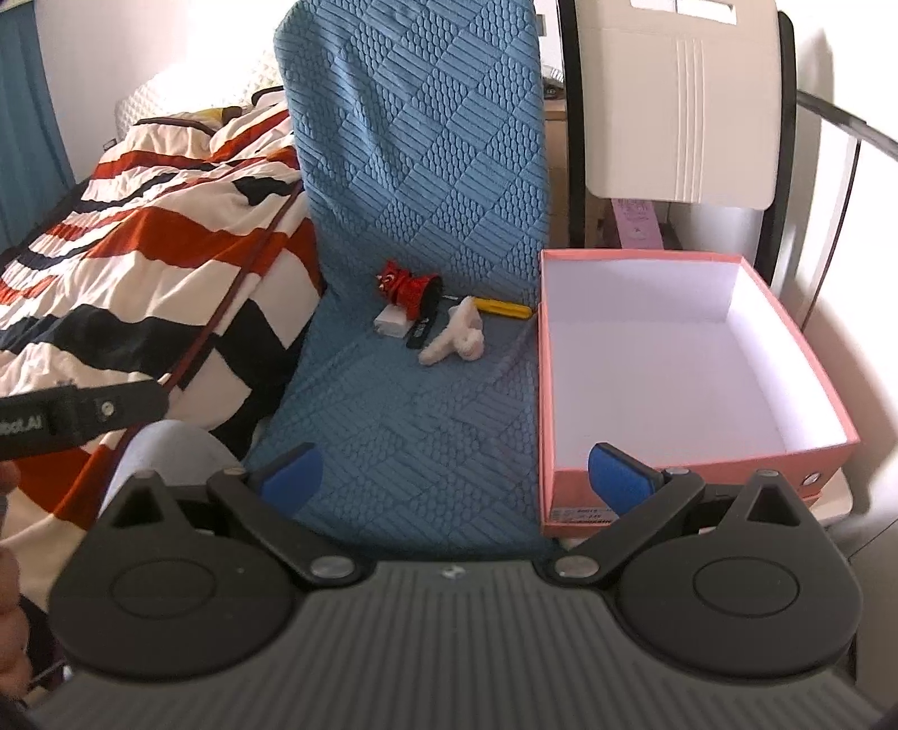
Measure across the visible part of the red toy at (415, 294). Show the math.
Real size ≈ 9.4 cm
Endpoints: (378, 283), (438, 302)
Apparent size = √((438 - 378)² + (302 - 283)²) = 63 px
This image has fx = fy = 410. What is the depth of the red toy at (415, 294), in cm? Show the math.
Distance = focal length × real size / apparent size = 410 × 9.4 / 63 = 61.2 cm
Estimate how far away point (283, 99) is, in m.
1.137
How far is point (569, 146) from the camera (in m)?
0.460
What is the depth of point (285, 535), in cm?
6.2
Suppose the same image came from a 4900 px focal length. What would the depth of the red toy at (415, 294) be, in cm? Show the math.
Distance = focal length × real size / apparent size = 4900 × 9.4 / 63 = 731.1 cm
